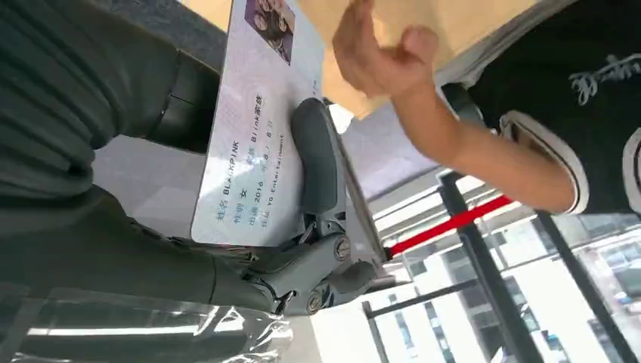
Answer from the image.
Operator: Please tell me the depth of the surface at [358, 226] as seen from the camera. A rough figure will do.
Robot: about 1.44 m
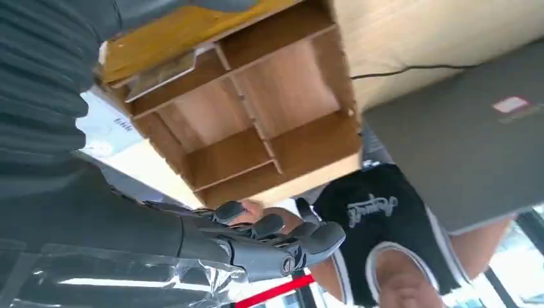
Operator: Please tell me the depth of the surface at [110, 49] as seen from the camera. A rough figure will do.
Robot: about 0.25 m
